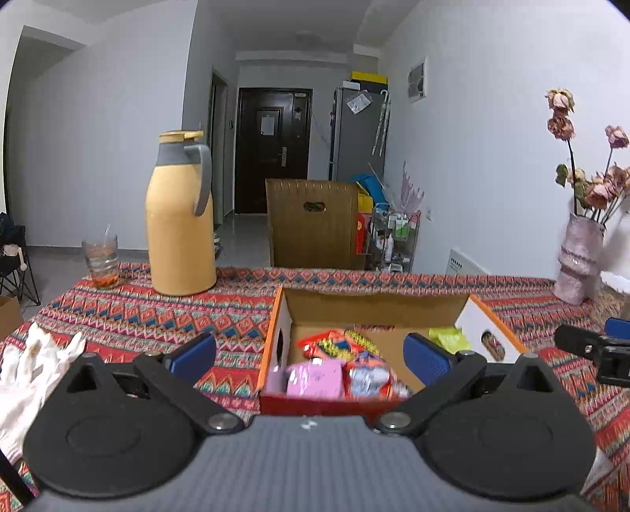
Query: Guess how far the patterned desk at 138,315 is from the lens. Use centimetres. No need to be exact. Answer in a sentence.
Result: Measured from the camera, the patterned desk at 138,315 is 45 centimetres away.
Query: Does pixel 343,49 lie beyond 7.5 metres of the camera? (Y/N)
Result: N
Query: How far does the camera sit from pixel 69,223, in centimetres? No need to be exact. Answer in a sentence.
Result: The estimated depth of pixel 69,223 from the camera is 247 centimetres.
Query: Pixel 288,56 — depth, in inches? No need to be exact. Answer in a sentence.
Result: From the viewpoint of this photo, pixel 288,56 is 144 inches away.
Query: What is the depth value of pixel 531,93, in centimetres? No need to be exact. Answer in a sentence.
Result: Seen from the camera, pixel 531,93 lies at a depth of 79 centimetres.
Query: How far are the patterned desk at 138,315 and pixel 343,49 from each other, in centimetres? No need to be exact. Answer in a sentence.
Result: Measured point to point, the patterned desk at 138,315 and pixel 343,49 are 436 centimetres apart.
